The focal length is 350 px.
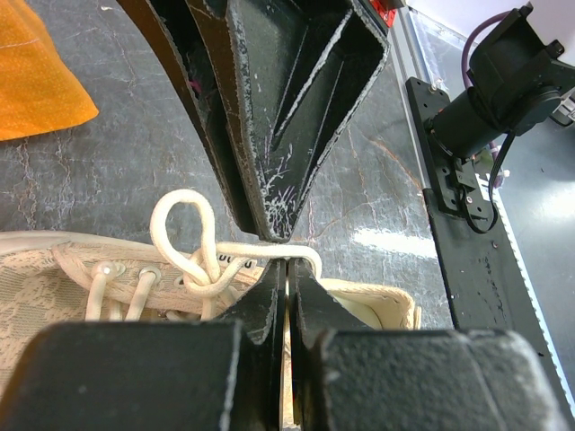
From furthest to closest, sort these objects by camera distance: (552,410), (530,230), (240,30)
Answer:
(530,230) → (240,30) → (552,410)

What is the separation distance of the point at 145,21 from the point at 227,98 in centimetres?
3.8

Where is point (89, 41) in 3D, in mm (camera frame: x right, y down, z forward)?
(-156, -134, 267)

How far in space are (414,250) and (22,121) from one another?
0.30 m

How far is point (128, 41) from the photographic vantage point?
0.28 m

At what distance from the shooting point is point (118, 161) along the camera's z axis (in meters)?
0.23

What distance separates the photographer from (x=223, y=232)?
24.5 centimetres

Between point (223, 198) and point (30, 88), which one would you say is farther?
point (223, 198)

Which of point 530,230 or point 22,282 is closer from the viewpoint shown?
point 22,282

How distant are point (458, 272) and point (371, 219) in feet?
0.34

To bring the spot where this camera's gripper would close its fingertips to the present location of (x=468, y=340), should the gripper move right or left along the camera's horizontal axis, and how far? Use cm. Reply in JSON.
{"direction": "right", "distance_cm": 1.8}

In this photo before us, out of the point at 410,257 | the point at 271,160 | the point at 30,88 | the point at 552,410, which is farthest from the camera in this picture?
the point at 410,257

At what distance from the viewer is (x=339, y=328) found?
77mm

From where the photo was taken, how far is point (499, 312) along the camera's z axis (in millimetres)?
333

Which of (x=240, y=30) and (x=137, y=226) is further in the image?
(x=137, y=226)

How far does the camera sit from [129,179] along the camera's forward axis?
0.23 m

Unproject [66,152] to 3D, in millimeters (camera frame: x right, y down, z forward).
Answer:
(-143, -41, 221)

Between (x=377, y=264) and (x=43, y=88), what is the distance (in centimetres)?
25.5

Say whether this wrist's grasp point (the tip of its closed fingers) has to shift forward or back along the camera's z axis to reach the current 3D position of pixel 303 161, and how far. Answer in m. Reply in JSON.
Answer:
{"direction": "back", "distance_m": 0.023}

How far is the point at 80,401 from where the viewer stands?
0.03 m

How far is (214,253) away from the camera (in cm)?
13.3

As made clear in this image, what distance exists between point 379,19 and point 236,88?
0.06 meters

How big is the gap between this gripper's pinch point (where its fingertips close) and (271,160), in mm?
51

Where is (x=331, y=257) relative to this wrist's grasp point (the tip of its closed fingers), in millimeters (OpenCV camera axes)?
(32, 13, 128)

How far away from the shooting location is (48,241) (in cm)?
15.2

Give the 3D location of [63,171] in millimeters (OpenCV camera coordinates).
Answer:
(-141, -28, 215)

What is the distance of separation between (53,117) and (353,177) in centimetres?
23.6
